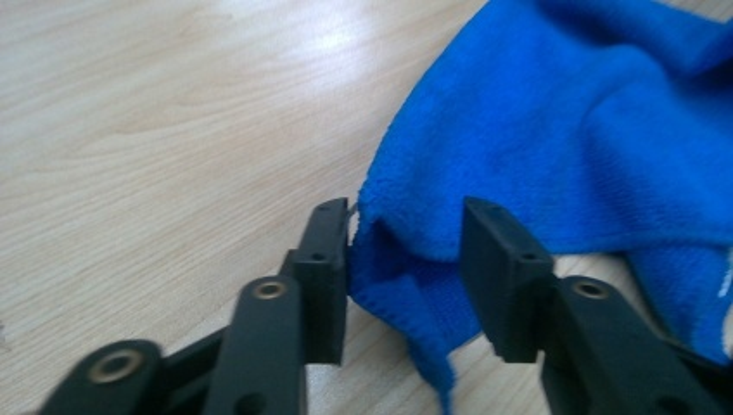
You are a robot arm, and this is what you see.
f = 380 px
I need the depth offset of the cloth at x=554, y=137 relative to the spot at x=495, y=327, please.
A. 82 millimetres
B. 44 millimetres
A.

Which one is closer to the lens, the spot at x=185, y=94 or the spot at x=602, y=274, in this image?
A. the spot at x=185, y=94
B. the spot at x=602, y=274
B.

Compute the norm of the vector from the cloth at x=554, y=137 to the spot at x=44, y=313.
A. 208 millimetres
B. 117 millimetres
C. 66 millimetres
A.

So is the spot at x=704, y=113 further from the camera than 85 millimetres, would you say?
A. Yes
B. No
A.

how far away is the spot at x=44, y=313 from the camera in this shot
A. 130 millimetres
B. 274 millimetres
A.

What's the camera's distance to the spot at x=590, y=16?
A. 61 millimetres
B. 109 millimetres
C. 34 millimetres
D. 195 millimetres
D.

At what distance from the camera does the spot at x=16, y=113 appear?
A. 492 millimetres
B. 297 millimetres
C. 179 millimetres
C.

